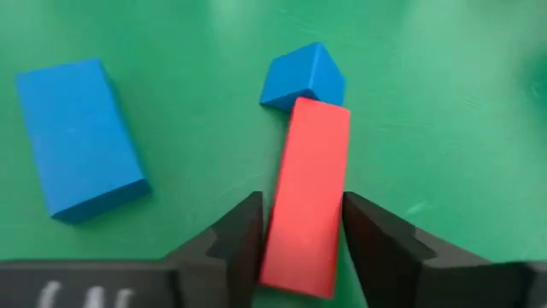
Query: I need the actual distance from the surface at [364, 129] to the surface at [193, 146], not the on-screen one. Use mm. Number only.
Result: 72
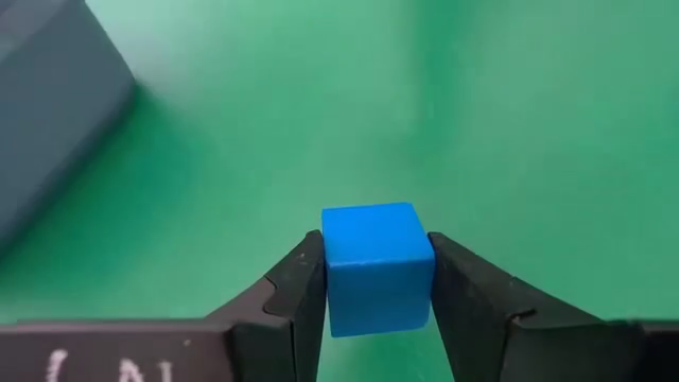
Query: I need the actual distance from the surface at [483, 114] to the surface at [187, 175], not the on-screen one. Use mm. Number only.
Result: 182
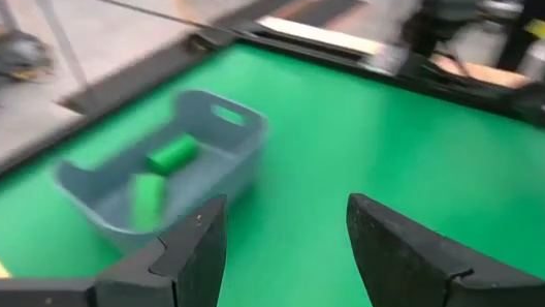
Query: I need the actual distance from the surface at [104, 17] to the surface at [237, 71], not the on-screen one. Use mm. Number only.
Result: 3363
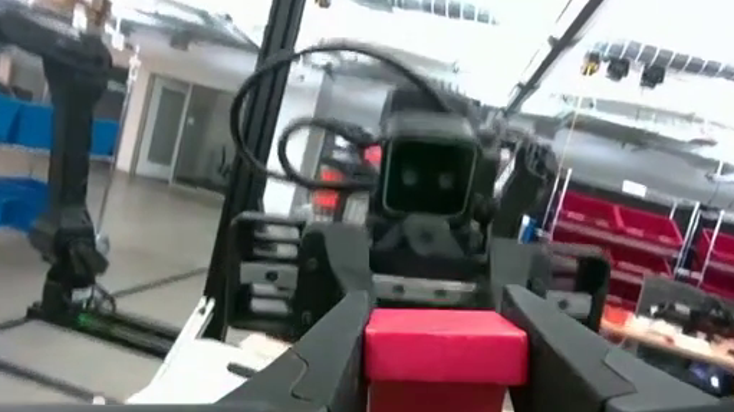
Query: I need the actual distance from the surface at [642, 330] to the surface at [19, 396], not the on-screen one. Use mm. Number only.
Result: 2654
